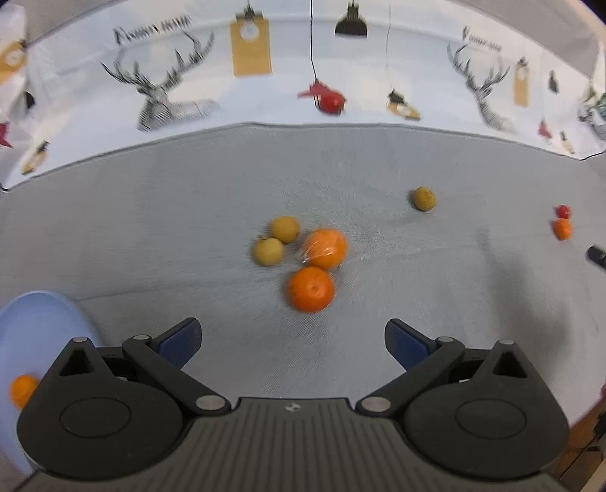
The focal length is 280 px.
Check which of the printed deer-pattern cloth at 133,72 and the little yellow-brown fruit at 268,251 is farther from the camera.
printed deer-pattern cloth
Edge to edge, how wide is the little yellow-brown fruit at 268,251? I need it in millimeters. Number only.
26
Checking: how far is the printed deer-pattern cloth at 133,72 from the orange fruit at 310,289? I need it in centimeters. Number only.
42.8
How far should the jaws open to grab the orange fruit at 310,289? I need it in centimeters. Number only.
3.7
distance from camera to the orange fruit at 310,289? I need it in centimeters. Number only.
21.4
